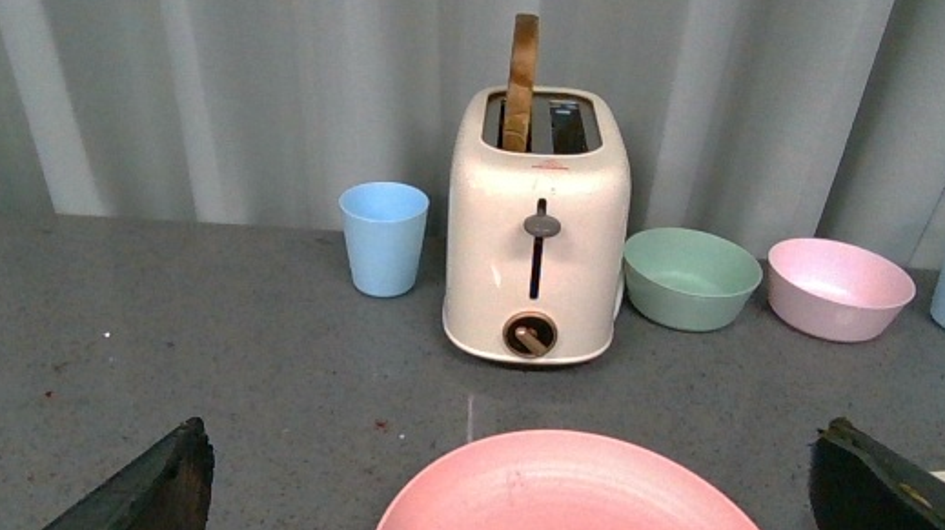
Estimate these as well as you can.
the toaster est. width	126 mm
